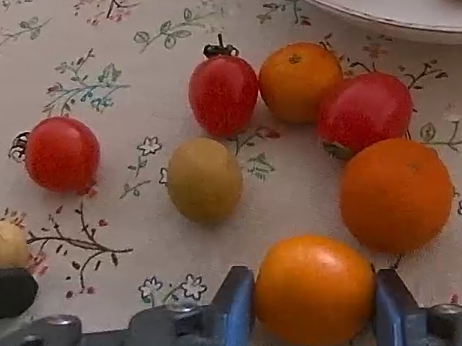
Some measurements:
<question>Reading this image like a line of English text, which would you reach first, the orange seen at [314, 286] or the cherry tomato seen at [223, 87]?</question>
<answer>the cherry tomato</answer>
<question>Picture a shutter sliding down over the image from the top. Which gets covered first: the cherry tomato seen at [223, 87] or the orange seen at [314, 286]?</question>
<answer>the cherry tomato</answer>
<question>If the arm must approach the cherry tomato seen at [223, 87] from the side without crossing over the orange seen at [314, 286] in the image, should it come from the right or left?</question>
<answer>left</answer>
